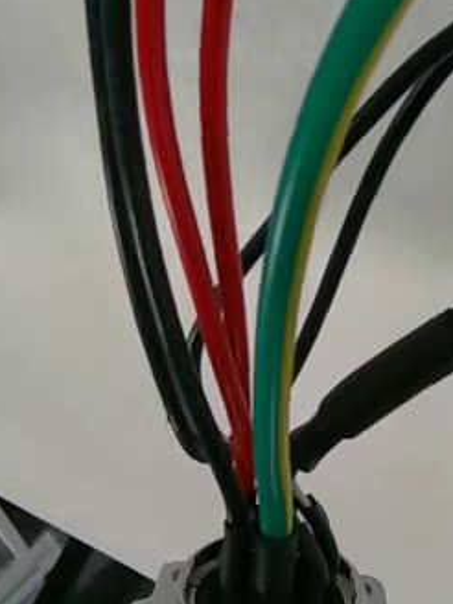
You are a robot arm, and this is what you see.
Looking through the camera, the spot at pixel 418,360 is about 7.2 centimeters away.
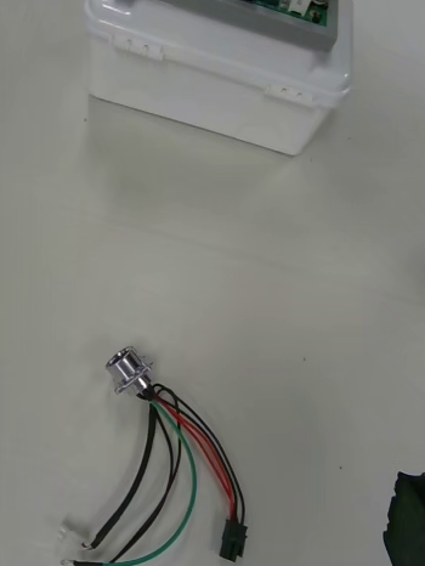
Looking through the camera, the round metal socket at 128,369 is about 37.5 centimeters away.
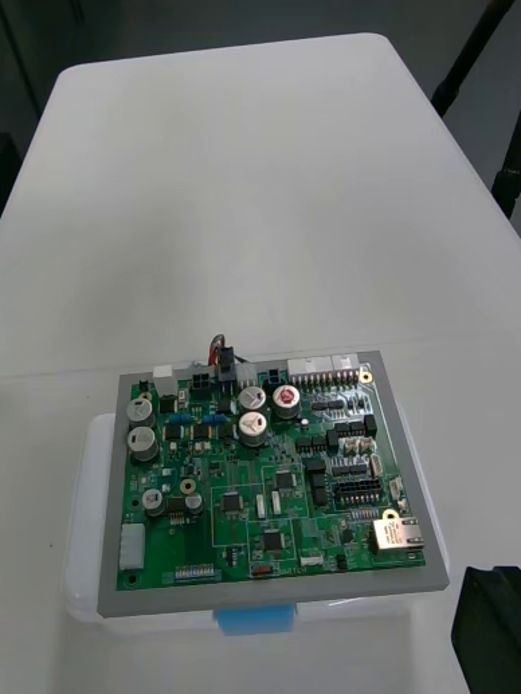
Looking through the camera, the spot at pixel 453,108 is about 243.3 centimeters away.
